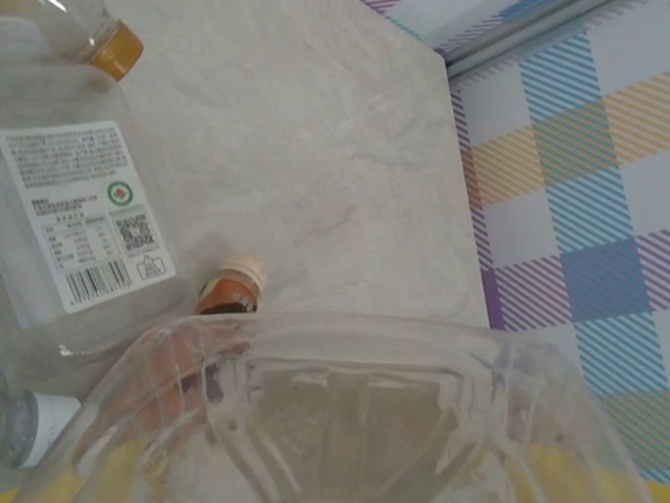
> How far away from the viewer does the point at (393, 265) sit? No need to be exact. Reply in plain English.
Close to 21 inches.
> Give the depth of the point at (455, 250) relative to the camera. No need to be exact. Reply in plain English.
I'd estimate 25 inches.
> Given the point at (18, 451) and the point at (261, 291), return the one closer to the camera. Reply in plain English.
The point at (18, 451) is closer to the camera.
